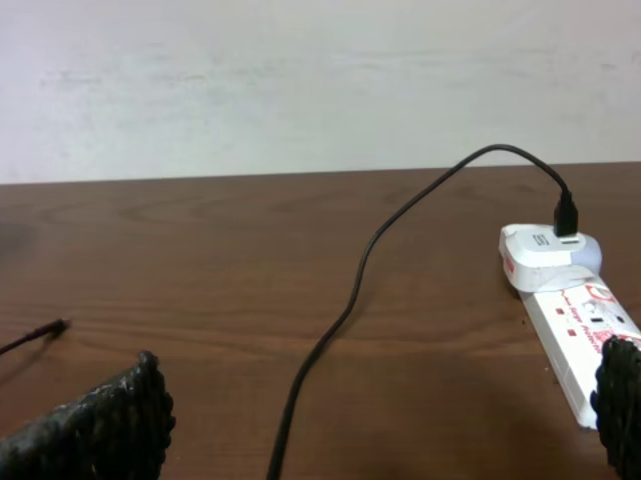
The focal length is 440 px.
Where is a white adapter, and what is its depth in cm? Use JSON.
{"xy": [552, 264], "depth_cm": 32.0}
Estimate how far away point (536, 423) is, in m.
0.267
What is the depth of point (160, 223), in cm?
51.7
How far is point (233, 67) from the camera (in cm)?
55.5
